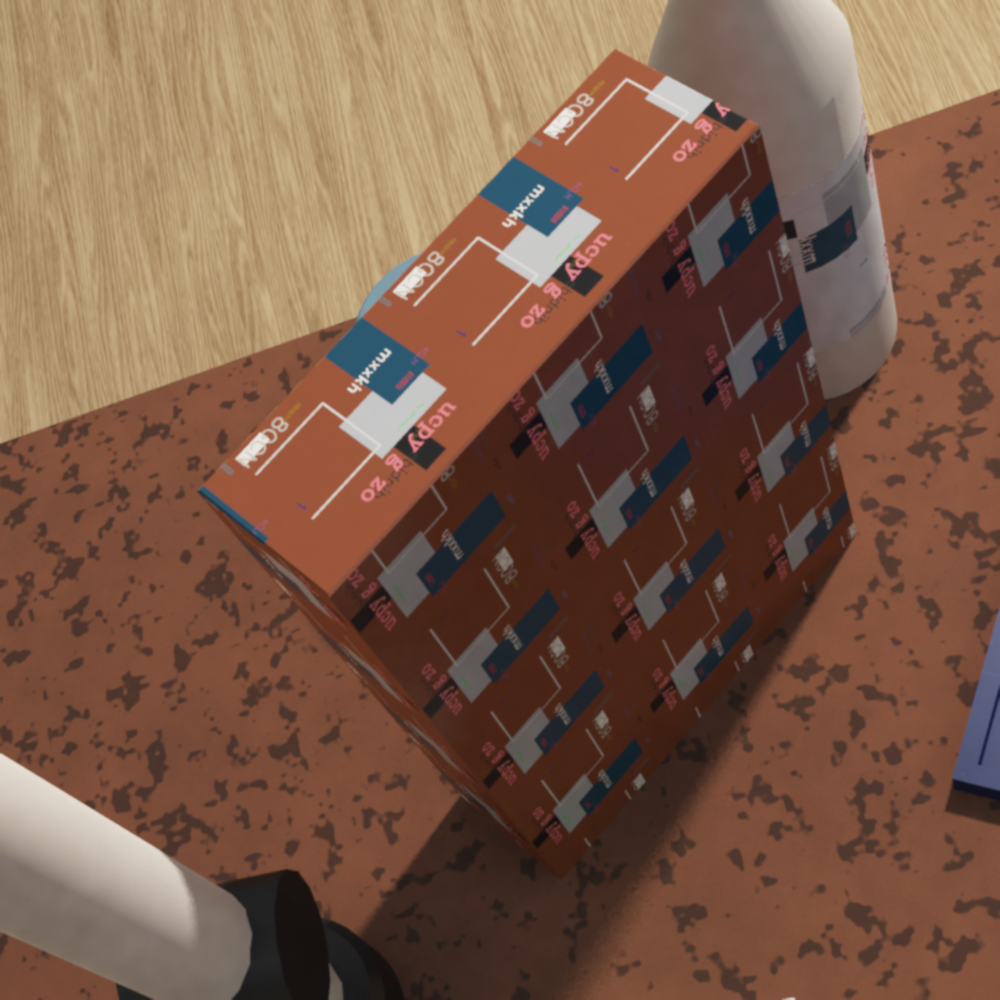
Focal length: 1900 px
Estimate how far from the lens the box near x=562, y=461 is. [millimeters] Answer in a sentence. The box near x=562, y=461 is at a depth of 589 mm.
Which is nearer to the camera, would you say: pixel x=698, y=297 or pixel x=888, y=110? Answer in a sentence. In the comparison between pixel x=698, y=297 and pixel x=888, y=110, the closer to the camera is pixel x=698, y=297.
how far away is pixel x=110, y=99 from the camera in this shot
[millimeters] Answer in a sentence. The estimated depth of pixel x=110, y=99 from the camera is 1937 mm.
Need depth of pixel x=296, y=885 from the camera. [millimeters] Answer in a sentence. Judging by eye, pixel x=296, y=885 is 682 mm from the camera.
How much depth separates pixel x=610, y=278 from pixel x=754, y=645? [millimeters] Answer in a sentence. Along the optical axis, pixel x=754, y=645 lies beyond pixel x=610, y=278 by 229 mm.
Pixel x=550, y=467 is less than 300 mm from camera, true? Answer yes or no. No
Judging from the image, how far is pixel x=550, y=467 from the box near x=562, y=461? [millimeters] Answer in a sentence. The actual distance between pixel x=550, y=467 and the box near x=562, y=461 is close to 6 mm.
